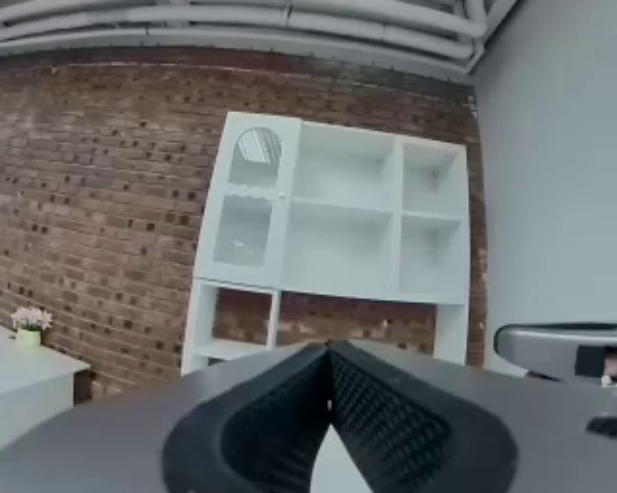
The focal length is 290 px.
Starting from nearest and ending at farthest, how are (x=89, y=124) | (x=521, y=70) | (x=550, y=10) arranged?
(x=550, y=10), (x=521, y=70), (x=89, y=124)

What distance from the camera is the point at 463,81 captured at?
1439 millimetres

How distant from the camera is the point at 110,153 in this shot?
131.0cm

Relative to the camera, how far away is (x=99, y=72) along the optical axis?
1.357 meters

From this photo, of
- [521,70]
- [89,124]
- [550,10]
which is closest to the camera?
[550,10]

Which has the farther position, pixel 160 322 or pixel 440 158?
pixel 160 322

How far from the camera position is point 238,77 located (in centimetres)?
137.7

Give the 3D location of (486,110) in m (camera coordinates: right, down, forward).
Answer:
(1.022, -0.742, 1.362)

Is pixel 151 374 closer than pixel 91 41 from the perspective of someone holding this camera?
Yes

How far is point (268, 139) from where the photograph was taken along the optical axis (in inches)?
40.34

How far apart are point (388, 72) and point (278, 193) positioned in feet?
3.491

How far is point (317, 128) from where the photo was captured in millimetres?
1059

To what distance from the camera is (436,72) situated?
141.0 cm

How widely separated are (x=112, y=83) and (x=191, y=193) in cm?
90.9

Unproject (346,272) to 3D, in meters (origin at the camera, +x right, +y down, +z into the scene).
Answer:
(0.157, 0.112, 1.227)

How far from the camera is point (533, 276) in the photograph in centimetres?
106.2

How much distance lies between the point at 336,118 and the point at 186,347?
122.0 cm

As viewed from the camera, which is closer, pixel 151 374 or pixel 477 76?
pixel 151 374

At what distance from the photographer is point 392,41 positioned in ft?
3.812

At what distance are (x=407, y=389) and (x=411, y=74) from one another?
1.787 metres

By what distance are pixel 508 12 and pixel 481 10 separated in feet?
0.895

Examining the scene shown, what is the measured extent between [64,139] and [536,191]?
2.433m

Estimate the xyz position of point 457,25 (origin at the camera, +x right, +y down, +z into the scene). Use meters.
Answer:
(0.692, -0.988, 0.991)
